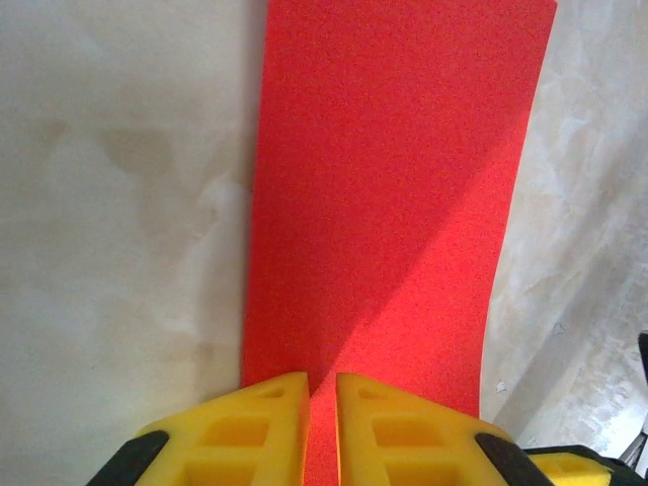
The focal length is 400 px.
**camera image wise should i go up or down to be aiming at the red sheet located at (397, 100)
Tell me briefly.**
Up.

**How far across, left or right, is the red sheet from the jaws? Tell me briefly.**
Maybe 1.7cm to the right.

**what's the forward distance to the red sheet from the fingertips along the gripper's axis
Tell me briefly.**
Still 2.6cm.

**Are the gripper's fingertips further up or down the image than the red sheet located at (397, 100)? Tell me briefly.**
The gripper's fingertips are further down in the image.

